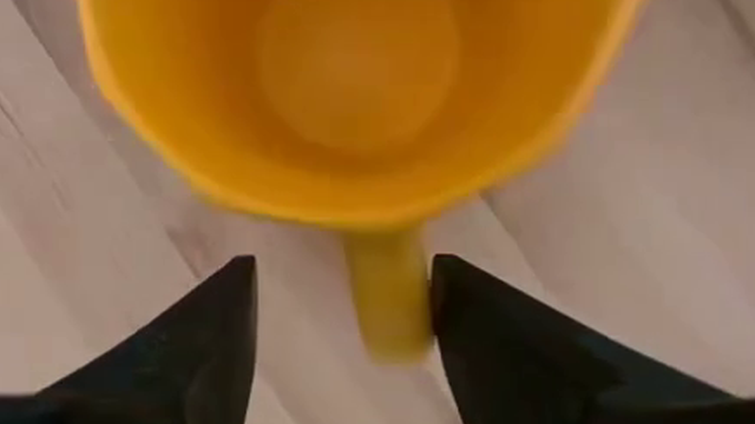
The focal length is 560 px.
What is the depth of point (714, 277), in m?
0.17
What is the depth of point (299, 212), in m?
0.09
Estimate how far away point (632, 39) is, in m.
0.17
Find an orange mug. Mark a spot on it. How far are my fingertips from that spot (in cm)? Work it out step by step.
Where the fingertips would meet: at (354, 274), depth ≈ 10.9 cm
Orange mug: at (358, 18), depth ≈ 17.4 cm
Forward = object depth − fingertip depth = 17.4 − 10.9 = 6.5 cm
Right of the fingertips ≈ 0.8 cm
Down from the fingertips ≈ -6.8 cm
Straight-line distance = √(forward² + right² + down²) = √(6.5² + 0.8² + (-6.8)²) = 9.4 cm
